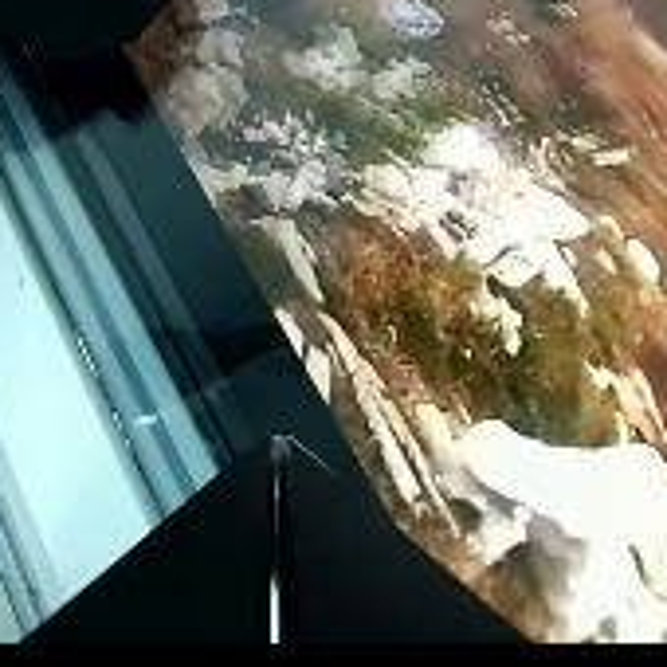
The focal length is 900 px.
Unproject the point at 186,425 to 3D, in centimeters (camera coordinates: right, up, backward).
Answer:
(-8.1, -5.1, -48.7)

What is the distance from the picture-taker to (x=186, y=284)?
1.673 ft

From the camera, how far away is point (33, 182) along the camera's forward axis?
0.569m

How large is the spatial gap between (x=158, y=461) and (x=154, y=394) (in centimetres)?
3.8

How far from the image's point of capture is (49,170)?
22.32 inches

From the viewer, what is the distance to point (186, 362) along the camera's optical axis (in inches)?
19.57

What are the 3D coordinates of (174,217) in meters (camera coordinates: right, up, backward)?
(-0.093, 0.068, -0.523)

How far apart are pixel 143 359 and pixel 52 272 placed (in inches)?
3.60

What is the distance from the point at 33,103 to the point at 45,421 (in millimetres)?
216

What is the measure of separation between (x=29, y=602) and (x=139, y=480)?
0.309 feet

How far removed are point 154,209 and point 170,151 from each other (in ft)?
0.123

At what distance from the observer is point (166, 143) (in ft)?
1.772

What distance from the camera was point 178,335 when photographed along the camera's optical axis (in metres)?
0.503

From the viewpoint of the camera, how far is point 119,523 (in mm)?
483

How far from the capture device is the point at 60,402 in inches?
20.44

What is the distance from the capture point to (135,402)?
0.503 metres

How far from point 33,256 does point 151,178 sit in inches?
3.63

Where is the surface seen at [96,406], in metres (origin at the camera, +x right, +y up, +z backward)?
(-0.137, -0.042, -0.511)
